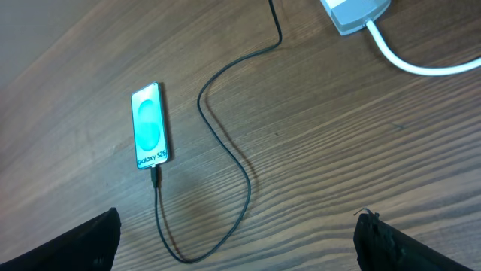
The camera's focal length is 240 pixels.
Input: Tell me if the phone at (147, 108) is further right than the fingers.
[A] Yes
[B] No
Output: B
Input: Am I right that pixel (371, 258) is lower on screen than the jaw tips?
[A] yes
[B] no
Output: A
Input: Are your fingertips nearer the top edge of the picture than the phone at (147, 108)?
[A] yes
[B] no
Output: B
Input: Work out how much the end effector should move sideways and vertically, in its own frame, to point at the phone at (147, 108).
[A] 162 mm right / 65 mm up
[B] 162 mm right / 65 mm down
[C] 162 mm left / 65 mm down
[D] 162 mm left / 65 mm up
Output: C
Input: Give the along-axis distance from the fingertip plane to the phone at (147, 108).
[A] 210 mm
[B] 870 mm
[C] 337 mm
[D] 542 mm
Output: C
